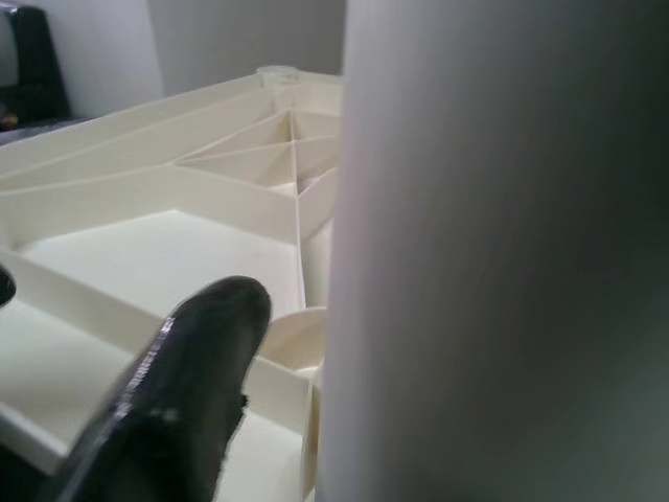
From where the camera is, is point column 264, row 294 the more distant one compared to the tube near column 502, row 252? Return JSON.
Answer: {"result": true}
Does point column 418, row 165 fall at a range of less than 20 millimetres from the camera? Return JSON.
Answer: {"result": false}
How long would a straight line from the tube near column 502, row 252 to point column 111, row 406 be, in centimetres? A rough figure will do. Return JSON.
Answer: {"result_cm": 6}
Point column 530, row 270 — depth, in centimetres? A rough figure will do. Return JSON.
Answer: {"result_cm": 6}
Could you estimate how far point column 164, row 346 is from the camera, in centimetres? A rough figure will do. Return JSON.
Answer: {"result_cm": 7}
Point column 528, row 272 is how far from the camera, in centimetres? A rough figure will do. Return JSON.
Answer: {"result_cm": 6}
